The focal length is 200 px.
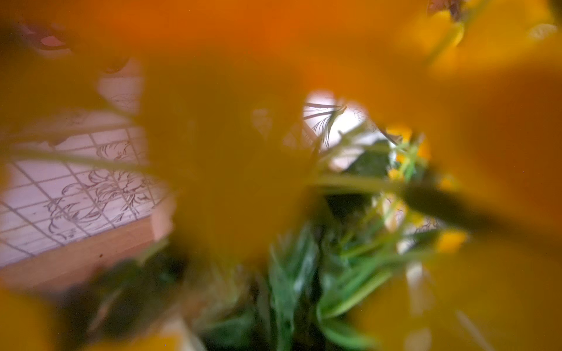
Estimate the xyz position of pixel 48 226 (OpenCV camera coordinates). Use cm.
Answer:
(-13.5, 3.1, 11.8)

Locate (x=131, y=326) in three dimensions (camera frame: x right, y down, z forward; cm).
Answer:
(-4.5, 4.6, 6.3)

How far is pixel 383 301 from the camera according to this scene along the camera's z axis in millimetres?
88

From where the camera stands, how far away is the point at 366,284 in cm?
9.1

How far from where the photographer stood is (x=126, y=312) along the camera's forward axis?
0.222 ft

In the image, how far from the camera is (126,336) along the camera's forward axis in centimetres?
6.0

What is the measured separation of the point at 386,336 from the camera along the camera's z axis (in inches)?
3.29

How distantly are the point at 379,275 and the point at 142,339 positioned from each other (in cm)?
9.9

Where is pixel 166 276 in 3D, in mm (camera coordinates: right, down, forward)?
(-46, 43, 86)

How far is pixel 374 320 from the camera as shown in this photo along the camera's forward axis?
85 millimetres

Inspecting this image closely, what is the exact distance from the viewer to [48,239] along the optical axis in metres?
0.115

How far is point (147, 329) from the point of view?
0.070m

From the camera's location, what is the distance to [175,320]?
0.266 feet
